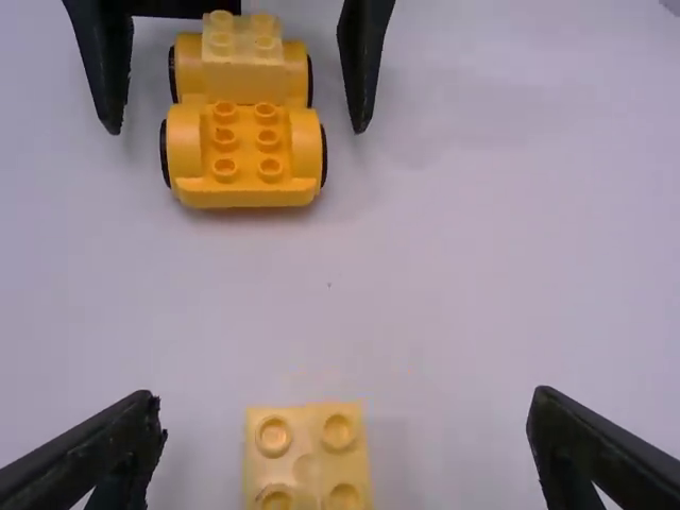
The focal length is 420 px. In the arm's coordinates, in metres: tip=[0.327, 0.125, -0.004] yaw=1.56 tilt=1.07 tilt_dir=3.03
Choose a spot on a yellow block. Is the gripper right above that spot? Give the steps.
Yellow block: at (306, 430)
Spot straight below the gripper: (333, 429)
Offset right in the picture ≈ -0.007 m
Offset up in the picture ≈ 0.000 m
Picture right, in the arm's axes = (cos(yaw), sin(yaw)) = (cos(1.56), sin(1.56)) = (0.011, 1.000)
Picture up, in the arm's axes = (-sin(yaw), cos(yaw)) = (-1.000, 0.011)
Move = offset right × picture right + offset up × picture up = -0.007 × (0.011, 1.000) + 0.000 × (-1.000, 0.011) = (0.000, -0.007) m
Goal = tip + move = (0.327, 0.125) + (0.000, -0.007) = (0.327, 0.118) m
Length of the move = √(0.000² + (-0.007)²) = 0.007 m
Lined up (within 0.02 m)? 0.007 < 0.02, so yes
